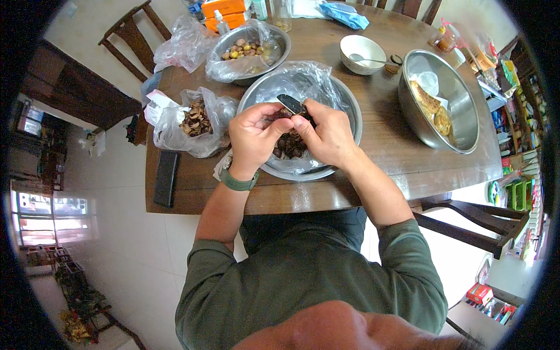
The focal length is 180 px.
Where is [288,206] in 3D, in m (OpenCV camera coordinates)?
(0.015, 0.078, 0.416)

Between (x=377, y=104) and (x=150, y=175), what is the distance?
0.724m

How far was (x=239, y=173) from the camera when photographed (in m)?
0.295

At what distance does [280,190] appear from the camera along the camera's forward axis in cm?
41.7

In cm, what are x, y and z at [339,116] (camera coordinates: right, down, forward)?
(8.7, -8.5, 24.8)

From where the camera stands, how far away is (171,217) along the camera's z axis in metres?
1.340

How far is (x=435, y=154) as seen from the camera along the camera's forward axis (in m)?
0.401

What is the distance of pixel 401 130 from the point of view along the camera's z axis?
1.342 feet

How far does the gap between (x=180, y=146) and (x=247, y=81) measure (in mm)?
251

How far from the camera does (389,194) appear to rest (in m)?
0.299

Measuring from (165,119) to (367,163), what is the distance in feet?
1.444

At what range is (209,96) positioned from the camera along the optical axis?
36.2 cm

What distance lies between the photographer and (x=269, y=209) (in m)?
0.423

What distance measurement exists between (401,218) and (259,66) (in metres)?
0.510

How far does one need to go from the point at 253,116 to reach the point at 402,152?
1.316ft

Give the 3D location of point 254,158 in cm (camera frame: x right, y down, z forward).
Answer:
(-4.0, -2.2, 26.6)

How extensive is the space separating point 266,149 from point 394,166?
1.139 feet

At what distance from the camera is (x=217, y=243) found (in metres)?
0.347
